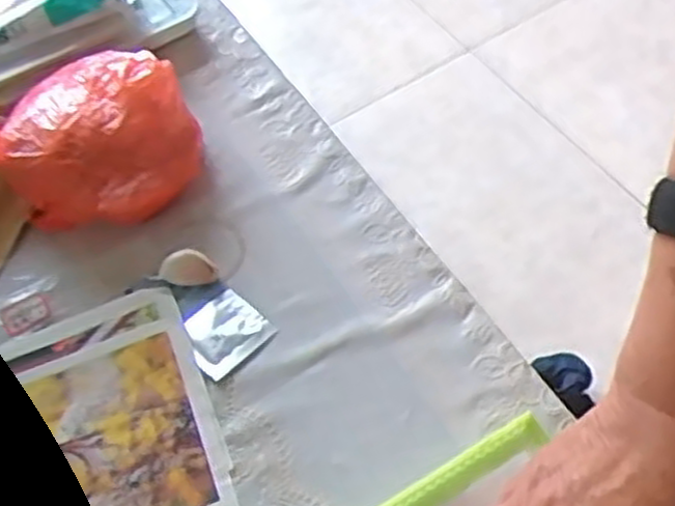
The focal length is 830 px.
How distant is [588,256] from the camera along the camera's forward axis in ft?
3.779

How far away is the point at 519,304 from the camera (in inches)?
44.56

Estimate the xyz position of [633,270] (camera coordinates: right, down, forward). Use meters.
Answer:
(0.400, 0.023, 1.113)

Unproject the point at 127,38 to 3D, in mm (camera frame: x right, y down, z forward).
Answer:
(-163, -166, 653)

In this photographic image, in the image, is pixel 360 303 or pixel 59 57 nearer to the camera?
pixel 360 303

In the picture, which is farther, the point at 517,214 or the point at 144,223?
the point at 517,214

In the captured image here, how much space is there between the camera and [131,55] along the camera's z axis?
0.587 m

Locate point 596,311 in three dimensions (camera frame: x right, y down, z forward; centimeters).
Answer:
(34.3, 7.8, 109.1)

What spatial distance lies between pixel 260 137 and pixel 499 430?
0.918 ft

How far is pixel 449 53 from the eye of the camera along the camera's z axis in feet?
4.524

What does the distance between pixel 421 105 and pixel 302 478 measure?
94.9cm

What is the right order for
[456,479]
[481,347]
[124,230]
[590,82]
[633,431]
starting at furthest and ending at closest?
[590,82] → [124,230] → [481,347] → [456,479] → [633,431]

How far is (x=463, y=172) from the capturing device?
125.8 centimetres

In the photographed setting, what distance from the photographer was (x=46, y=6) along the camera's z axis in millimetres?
645

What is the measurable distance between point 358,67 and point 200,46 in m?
0.781

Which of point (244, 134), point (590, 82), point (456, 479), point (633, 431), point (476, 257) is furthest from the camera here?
point (590, 82)

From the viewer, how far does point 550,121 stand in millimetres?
1298

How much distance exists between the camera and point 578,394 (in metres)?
0.970

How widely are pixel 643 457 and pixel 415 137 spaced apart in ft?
3.282

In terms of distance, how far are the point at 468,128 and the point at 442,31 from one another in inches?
9.02

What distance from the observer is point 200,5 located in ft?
2.244

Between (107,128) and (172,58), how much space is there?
0.129 meters
